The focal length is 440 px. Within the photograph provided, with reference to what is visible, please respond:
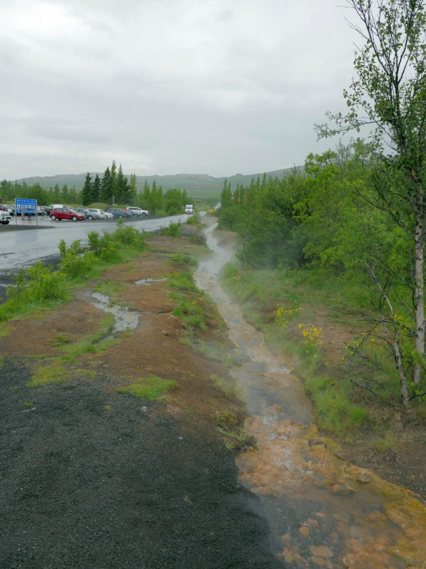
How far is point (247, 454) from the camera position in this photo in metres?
7.36

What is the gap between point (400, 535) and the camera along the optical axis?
5.54m

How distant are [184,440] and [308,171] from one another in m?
14.6

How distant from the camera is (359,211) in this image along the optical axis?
14.4m

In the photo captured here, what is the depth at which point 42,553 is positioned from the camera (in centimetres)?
437

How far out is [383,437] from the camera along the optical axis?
7.69 m

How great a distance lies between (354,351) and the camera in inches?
342

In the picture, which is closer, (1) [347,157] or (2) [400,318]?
(2) [400,318]

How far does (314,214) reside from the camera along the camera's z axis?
60.4 feet

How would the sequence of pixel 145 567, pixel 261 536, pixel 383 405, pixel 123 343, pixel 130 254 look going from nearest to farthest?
pixel 145 567 → pixel 261 536 → pixel 383 405 → pixel 123 343 → pixel 130 254

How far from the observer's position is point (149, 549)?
15.4ft

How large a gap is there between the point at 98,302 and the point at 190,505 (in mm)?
10829

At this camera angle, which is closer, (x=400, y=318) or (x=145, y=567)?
(x=145, y=567)

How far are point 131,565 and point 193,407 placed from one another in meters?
3.84

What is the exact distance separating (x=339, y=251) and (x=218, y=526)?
1023 cm

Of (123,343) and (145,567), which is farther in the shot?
(123,343)

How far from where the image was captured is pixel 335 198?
17797 mm

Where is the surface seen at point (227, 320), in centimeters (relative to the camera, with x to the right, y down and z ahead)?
(56, 140, 1673)

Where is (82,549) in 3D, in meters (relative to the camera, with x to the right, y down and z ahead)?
(-1.35, 2.73, 4.52)

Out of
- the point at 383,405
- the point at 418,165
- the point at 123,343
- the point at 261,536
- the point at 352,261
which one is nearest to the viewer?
the point at 261,536

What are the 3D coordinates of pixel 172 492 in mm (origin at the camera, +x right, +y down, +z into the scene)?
(-525, 2718, 5715)

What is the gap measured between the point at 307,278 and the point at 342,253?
5733 mm

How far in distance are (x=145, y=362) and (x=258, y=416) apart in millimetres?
2765
